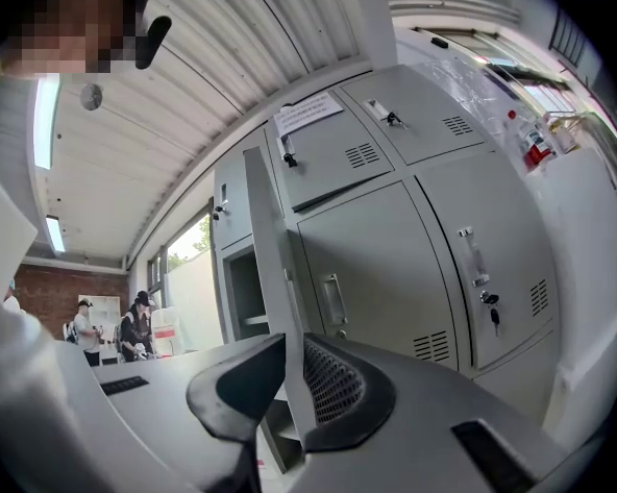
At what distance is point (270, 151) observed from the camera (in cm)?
48.6

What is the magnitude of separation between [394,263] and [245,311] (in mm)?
440

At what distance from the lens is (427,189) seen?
288 millimetres

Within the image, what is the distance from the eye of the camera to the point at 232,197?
51.7 cm

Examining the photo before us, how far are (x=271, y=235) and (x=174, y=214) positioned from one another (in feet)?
8.078

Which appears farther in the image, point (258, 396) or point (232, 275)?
point (232, 275)

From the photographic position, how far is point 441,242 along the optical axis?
264mm

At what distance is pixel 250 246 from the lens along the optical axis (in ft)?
1.474

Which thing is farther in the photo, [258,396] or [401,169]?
[401,169]

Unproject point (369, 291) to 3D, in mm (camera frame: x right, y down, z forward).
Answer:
(123, 89, 302)

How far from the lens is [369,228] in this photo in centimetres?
32.5

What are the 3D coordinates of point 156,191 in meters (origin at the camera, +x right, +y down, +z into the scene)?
(-2.061, -0.802, 1.585)

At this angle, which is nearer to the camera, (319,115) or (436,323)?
(436,323)

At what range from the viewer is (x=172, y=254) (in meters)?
2.124

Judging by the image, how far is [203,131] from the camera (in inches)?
49.21

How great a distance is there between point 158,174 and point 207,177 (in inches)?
29.86

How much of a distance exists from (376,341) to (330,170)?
0.398m

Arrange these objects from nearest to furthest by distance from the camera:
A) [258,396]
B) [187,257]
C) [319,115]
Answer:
[258,396] < [319,115] < [187,257]

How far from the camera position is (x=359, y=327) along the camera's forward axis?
29.4 centimetres

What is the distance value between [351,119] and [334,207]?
289 millimetres

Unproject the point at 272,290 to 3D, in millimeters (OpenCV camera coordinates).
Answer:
(-28, 34, 116)

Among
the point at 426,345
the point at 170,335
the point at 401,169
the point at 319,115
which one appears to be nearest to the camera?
the point at 426,345

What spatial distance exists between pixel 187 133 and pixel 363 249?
198.3 centimetres
